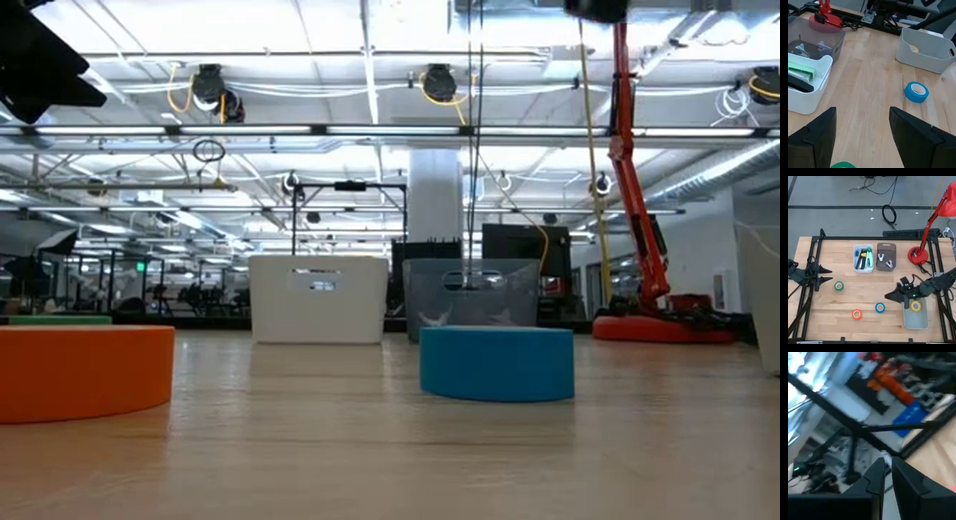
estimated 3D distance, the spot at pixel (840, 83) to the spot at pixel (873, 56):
8 inches
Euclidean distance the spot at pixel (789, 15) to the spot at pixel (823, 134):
28 inches
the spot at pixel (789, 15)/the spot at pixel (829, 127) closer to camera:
the spot at pixel (829, 127)
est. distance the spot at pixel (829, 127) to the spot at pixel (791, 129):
10 inches
